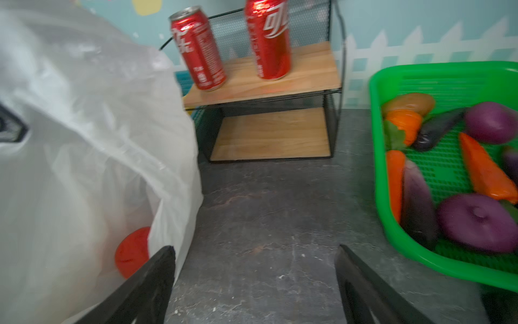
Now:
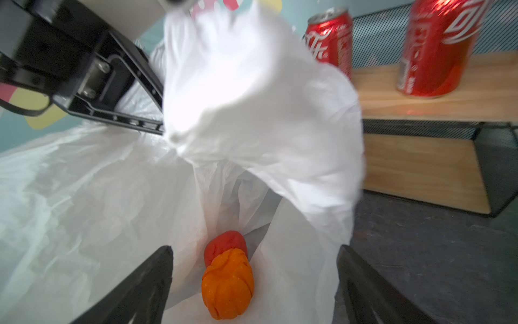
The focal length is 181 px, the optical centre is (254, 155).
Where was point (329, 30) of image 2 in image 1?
[187, 26]
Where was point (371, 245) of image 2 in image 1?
[264, 200]
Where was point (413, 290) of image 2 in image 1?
[289, 222]
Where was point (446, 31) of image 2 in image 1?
[264, 29]
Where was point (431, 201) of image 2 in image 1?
[300, 156]
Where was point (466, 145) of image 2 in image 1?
[320, 111]
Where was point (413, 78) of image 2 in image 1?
[260, 65]
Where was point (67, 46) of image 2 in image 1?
out of view
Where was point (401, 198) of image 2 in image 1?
[283, 159]
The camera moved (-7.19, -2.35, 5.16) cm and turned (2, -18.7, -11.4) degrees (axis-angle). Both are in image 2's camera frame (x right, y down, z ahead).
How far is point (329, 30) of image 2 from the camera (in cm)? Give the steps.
Match in image 1: (187, 26)
Lens distortion: small, but non-square pixels can throw off triangulation
Depth by eye ≈ 24.1 cm
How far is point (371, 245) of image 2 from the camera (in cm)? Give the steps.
Match in image 1: (264, 200)
Lens distortion: small
Corrected for the turn = (264, 200) rotated by (-2, 18.7, 11.4) degrees = (316, 217)
Disparity in x = 316 − 371 = -55 px
Pixels from centre = 316 − 254 = 62 px
Depth = (focal length × move right − pixels from centre × move ahead) ÷ disparity = (181 × (-7.19) − 62 × 5.16) ÷ (-55) = (-1301.39 − 319.92) ÷ (-55) = -1621.31 ÷ (-55) = 29.5 cm
